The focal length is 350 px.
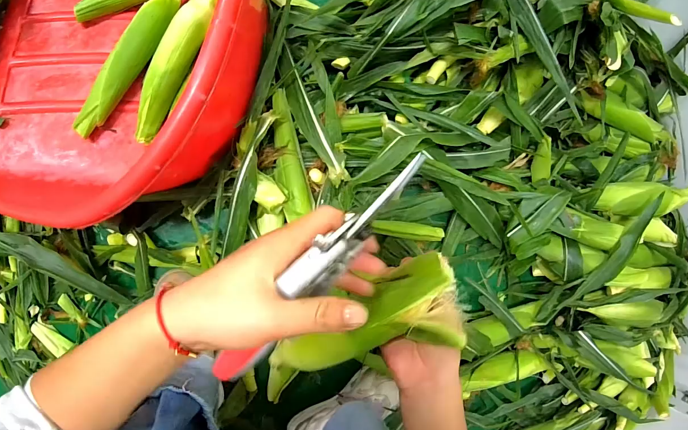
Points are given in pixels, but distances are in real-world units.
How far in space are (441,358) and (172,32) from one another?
460mm

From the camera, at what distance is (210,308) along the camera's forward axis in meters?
0.18

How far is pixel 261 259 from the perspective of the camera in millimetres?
194

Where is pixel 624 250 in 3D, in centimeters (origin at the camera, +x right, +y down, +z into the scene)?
(47.1, 5.0, 44.4)

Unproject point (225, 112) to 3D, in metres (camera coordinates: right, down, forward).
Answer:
(-0.133, -0.117, 0.367)

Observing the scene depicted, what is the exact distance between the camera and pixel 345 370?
57.5cm

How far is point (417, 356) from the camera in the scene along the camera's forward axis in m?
0.28

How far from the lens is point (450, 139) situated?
461 millimetres

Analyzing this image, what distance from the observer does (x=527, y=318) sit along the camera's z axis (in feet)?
1.78

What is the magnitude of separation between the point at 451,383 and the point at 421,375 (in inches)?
1.19

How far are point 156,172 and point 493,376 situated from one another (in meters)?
0.58

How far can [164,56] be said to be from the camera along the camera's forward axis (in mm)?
353

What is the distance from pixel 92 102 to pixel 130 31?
0.346 feet

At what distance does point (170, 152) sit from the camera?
0.25 meters

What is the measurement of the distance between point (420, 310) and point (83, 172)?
0.45 m

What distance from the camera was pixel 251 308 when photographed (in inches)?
6.91

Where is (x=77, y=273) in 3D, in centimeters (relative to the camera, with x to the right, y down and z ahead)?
(-37.6, 7.5, 38.1)

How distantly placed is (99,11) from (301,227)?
0.48 metres
